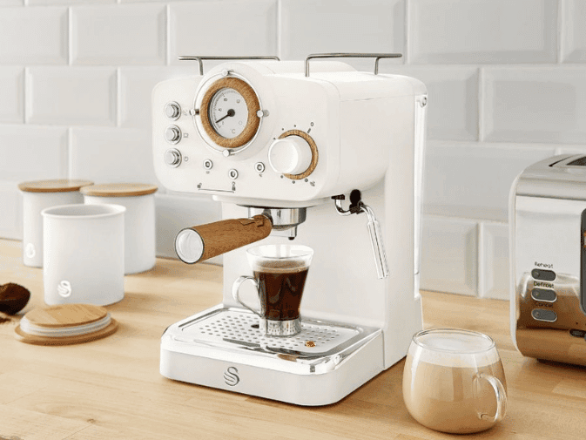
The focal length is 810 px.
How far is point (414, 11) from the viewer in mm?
1248

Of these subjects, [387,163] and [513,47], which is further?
[513,47]

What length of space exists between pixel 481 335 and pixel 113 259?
23.3 inches

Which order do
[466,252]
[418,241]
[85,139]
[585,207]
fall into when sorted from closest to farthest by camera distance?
[585,207]
[418,241]
[466,252]
[85,139]

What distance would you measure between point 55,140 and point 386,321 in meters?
0.93

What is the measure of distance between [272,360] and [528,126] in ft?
1.91

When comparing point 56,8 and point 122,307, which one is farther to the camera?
point 56,8

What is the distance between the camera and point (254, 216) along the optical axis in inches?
34.5

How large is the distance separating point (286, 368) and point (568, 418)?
28cm

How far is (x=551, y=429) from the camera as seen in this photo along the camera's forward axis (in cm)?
78

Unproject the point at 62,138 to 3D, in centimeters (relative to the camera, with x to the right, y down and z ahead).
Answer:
(-46, -16, 160)

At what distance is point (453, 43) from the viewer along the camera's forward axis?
1228mm

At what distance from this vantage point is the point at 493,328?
1.10m

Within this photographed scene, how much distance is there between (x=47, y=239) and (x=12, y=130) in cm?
58

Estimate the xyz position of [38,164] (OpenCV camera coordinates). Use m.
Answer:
(-0.52, -0.11, 1.63)

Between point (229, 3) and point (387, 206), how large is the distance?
0.62 meters

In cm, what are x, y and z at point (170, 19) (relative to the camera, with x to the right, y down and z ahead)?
(-22, -36, 145)

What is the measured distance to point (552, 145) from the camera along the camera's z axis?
3.88 feet

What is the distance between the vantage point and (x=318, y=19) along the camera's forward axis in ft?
4.33

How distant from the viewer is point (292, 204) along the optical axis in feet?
2.78

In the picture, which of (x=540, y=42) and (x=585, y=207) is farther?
(x=540, y=42)

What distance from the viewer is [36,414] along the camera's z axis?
2.61 ft

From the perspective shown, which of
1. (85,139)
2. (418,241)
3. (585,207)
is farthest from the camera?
(85,139)
